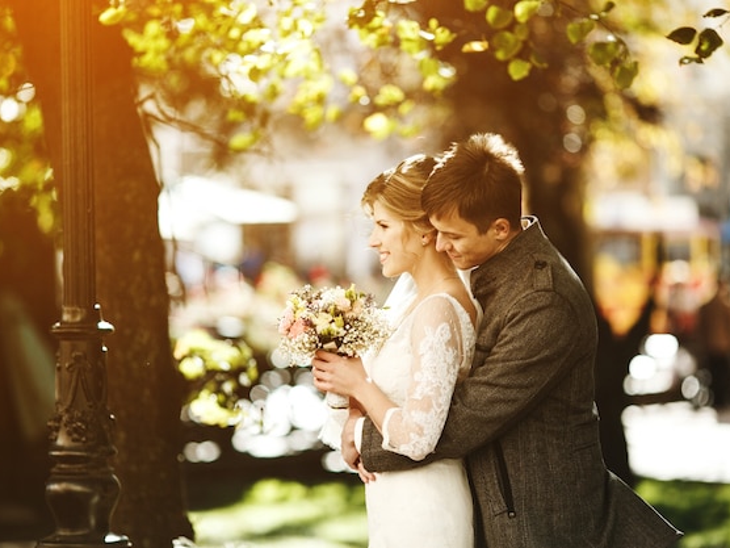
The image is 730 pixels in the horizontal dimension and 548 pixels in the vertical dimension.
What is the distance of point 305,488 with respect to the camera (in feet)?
81.7

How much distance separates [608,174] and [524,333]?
40.8m

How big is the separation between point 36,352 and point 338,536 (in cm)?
628

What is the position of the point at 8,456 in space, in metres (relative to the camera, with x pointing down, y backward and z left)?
(1.82, -26.01, 3.55)

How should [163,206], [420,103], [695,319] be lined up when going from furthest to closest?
[695,319]
[420,103]
[163,206]

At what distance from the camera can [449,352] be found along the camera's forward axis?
26.1 feet

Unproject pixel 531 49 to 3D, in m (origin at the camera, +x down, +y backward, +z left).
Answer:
(-1.06, -12.40, -0.79)

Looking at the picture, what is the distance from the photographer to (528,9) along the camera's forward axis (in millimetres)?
10963

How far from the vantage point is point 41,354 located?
2500 centimetres

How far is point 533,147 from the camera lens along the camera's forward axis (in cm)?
3474

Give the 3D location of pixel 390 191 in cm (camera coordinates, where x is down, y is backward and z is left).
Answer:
(-26, -832, -8)

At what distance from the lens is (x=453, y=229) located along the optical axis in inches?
313

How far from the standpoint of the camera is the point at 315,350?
835 centimetres

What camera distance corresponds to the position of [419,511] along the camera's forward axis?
8.22 m

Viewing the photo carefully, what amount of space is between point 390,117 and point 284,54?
4.32 m

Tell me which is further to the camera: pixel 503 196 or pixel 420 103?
pixel 420 103

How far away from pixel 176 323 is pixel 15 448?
10953 mm

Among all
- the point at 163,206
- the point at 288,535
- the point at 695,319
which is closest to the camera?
the point at 288,535

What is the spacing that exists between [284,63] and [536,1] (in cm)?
293

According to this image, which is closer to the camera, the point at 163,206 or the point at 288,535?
the point at 288,535

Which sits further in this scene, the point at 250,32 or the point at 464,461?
the point at 250,32

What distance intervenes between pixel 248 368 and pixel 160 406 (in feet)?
2.81

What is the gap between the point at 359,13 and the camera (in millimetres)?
12122
